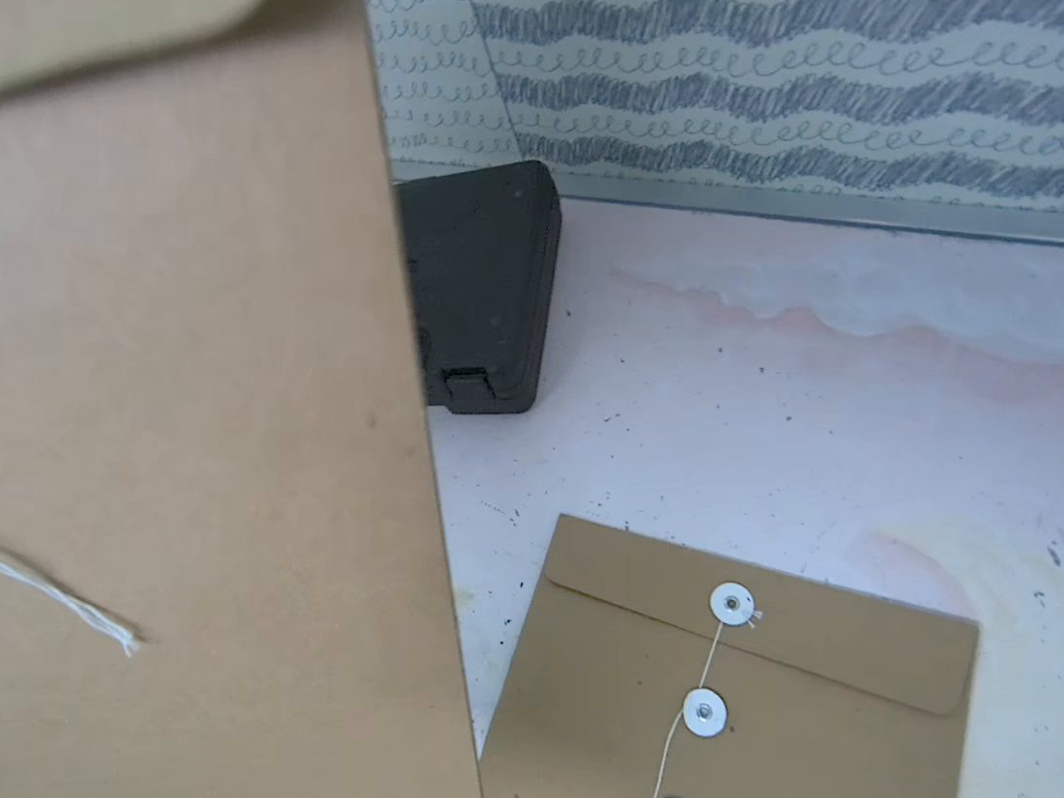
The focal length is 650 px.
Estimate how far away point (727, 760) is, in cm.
36.1
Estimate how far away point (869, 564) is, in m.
0.376
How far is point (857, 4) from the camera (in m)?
0.377
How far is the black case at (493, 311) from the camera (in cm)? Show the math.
Physical span ~ 19.3 cm
Opposite edges: (474, 171), (507, 412)
Span in the image = sqrt((507 - 474)**2 + (412 - 171)**2) = 243 px
Depth = focal length * physical span / span in the image = 650 * 19.3 / 243 = 51.6 cm
